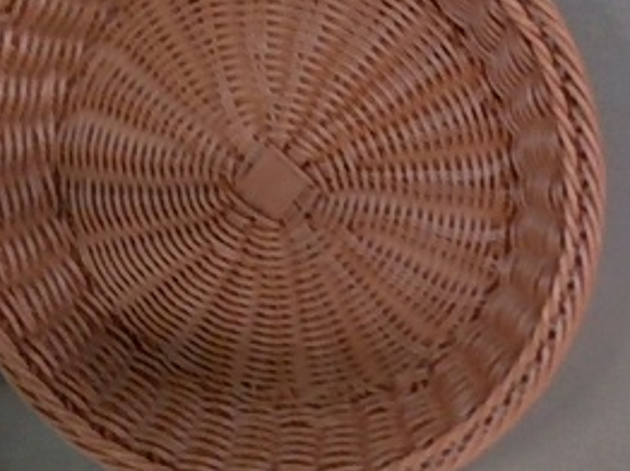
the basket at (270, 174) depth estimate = 44.2cm
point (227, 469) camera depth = 44.2cm
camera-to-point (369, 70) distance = 41.9cm
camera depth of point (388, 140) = 42.4cm
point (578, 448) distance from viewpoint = 44.9cm
